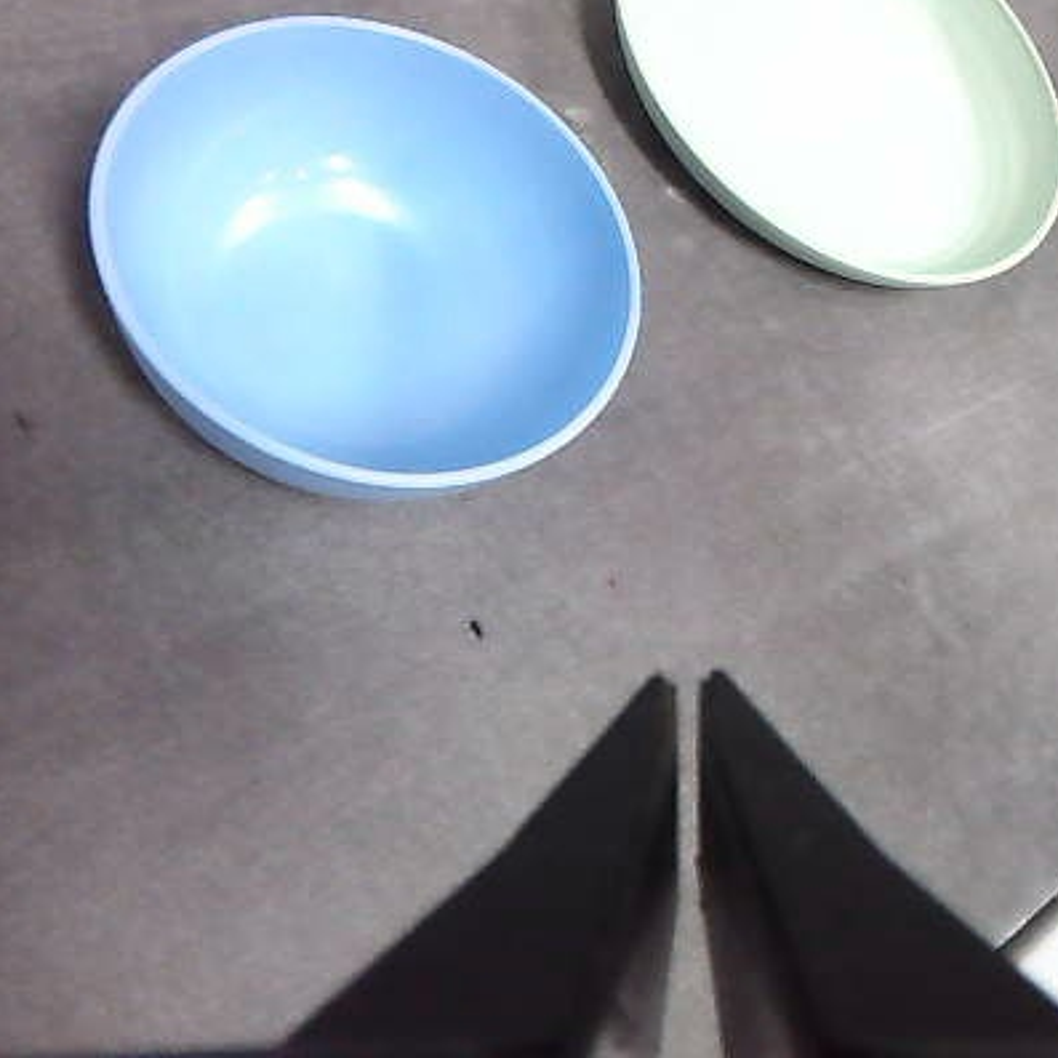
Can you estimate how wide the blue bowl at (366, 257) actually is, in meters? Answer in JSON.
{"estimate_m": 0.137}
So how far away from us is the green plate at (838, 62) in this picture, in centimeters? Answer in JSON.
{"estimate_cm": 49.5}
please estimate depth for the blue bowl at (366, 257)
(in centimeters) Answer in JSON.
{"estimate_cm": 35.0}
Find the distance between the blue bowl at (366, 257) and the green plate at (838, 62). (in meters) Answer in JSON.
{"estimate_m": 0.233}
